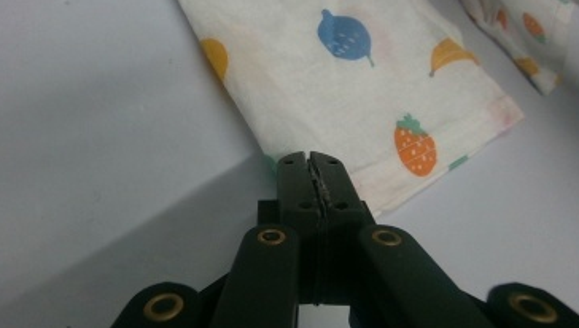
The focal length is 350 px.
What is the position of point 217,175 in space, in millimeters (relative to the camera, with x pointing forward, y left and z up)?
(110, 23, -4)

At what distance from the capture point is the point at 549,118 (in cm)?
22.9

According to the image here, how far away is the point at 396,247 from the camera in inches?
2.76

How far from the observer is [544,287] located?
163 millimetres

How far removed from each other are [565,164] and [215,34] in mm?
220

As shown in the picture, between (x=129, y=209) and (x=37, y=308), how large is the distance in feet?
0.10

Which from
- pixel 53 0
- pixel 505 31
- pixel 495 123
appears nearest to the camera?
pixel 53 0

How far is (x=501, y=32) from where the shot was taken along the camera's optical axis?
0.751ft

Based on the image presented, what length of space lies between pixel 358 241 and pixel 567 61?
0.30 m

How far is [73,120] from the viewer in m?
0.10

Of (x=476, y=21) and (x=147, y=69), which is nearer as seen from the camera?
(x=147, y=69)

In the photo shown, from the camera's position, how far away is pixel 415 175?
0.482 feet

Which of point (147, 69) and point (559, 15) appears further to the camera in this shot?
point (559, 15)

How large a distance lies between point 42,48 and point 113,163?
0.139 feet

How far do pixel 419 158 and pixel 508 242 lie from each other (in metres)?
0.06

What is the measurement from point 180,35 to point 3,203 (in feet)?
0.25

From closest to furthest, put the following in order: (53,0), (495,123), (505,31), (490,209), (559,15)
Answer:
(53,0) < (490,209) < (495,123) < (505,31) < (559,15)

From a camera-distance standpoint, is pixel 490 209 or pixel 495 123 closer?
pixel 490 209

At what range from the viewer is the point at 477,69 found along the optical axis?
0.643 ft

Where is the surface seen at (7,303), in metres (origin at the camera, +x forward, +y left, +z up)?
(0.076, 0.064, -0.032)

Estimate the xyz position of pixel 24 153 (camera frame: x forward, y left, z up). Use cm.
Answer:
(8.8, 7.0, 0.3)

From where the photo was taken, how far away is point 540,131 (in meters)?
0.22

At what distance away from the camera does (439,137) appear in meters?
0.16
